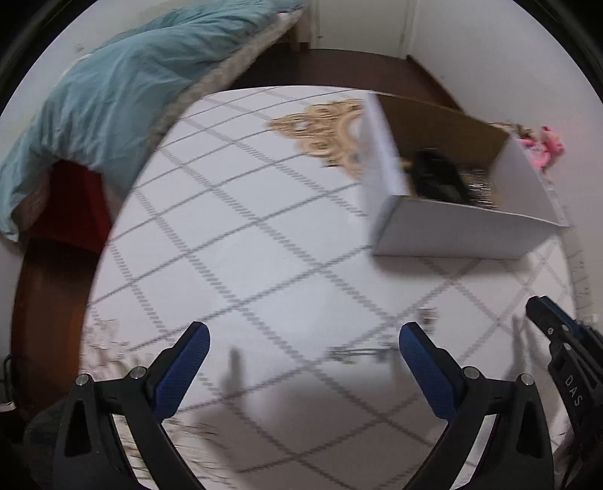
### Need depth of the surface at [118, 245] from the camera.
approx. 17.7 cm

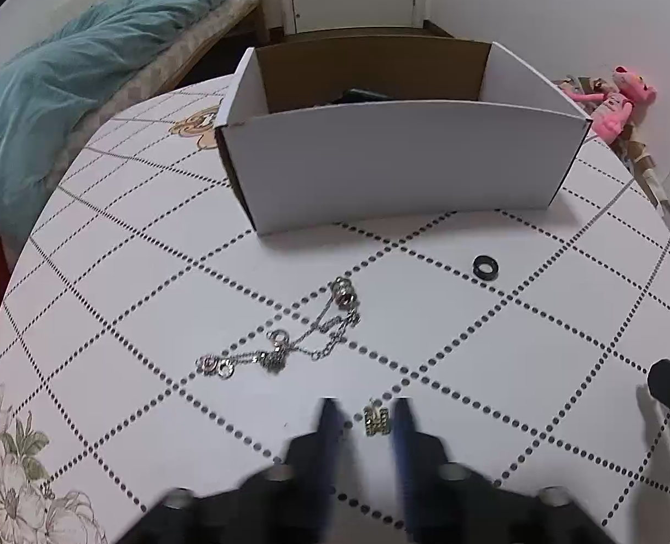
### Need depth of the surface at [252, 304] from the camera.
approx. 15.5 cm

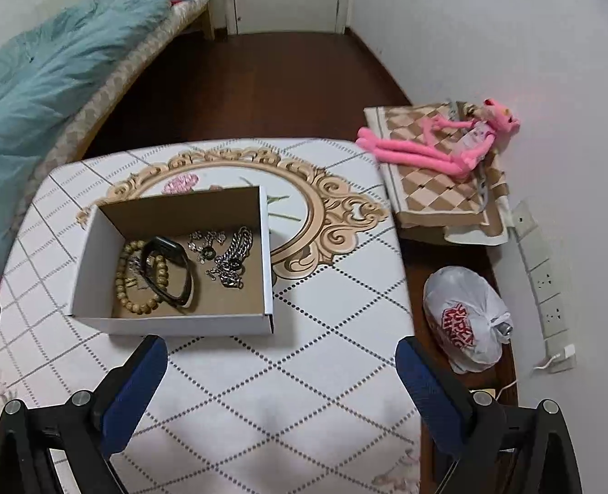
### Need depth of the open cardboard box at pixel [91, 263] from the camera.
approx. 21.3 cm

